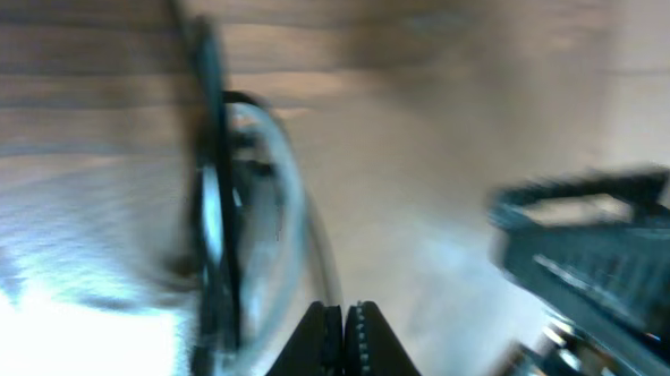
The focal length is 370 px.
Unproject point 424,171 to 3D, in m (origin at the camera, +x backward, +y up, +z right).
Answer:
(-0.310, 0.014, 0.076)

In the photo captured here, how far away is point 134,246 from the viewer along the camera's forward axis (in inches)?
6.79

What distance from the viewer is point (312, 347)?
0.068 meters

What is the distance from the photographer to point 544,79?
0.440 meters

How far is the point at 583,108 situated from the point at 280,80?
53.2cm

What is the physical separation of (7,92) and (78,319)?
9.7cm

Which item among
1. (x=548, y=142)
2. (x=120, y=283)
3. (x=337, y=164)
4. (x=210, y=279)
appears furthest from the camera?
(x=548, y=142)

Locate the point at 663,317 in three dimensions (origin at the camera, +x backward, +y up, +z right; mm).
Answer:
(-107, -39, 99)

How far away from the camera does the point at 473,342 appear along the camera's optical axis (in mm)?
420

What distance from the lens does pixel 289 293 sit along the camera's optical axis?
234 mm

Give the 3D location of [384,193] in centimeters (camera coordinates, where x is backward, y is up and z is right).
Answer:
(-28.1, -0.4, 3.8)

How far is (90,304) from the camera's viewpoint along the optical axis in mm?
164

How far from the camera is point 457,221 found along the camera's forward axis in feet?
1.169

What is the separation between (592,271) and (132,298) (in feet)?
0.623

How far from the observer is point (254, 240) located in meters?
0.210

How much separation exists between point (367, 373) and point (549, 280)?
0.284 ft

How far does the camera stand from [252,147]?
200 millimetres

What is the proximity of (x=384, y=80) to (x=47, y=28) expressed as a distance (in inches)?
7.48

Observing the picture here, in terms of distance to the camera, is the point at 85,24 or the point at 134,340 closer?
the point at 85,24

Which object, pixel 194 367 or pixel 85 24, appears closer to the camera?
pixel 85 24

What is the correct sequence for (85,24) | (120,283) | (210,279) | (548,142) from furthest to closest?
(548,142), (210,279), (120,283), (85,24)

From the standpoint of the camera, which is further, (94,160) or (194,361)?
(194,361)

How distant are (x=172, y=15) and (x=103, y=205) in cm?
9.1
